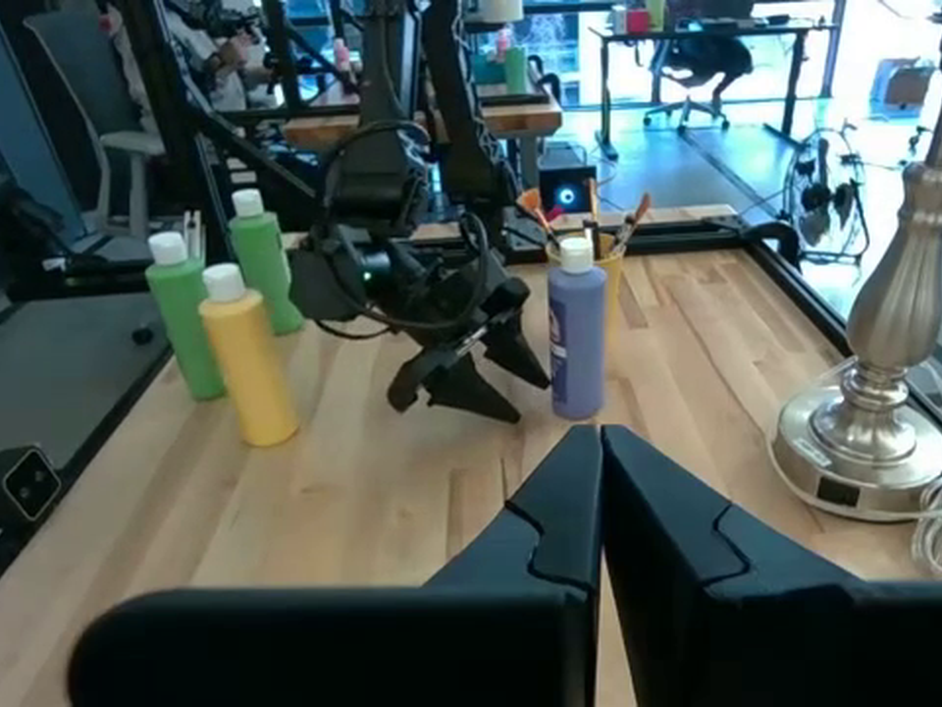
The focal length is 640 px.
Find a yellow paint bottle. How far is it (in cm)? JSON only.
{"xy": [232, 313], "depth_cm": 49.7}
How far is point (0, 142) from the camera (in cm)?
297.4
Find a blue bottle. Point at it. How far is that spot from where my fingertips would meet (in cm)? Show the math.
Where the fingertips would meet: pixel (611, 461), depth ≈ 10.9 cm
Blue bottle: pixel (577, 281), depth ≈ 51.8 cm
Ahead = object depth - fingertip depth = 51.8 - 10.9 = 40.9 cm
Right of the fingertips ≈ 1.2 cm
Down from the fingertips ≈ -7.5 cm
Total distance = √(ahead² + right² + down²) = √(40.9² + 1.2² + (-7.5)²) = 41.6 cm
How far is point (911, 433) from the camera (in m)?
0.479
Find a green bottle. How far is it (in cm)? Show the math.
Location: (254, 224)
Edge pixels: (243, 189), (282, 335)
Apparent size = √((282 - 243)² + (335 - 189)²) = 151 px
Real size ≈ 16.5 cm
Depth = focal length × real size / apparent size = 640 × 16.5 / 151 = 69.9 cm
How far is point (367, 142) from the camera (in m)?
0.539
